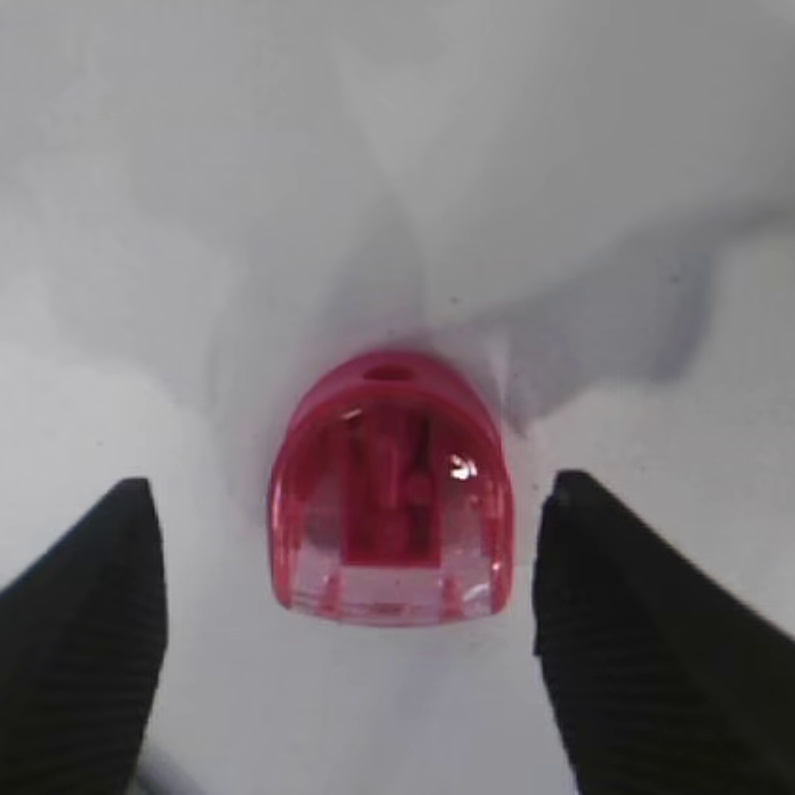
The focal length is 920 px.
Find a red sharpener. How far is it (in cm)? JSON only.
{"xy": [389, 488], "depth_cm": 13.4}
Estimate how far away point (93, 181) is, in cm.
14.2
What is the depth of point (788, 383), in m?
0.142
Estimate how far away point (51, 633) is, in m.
0.081
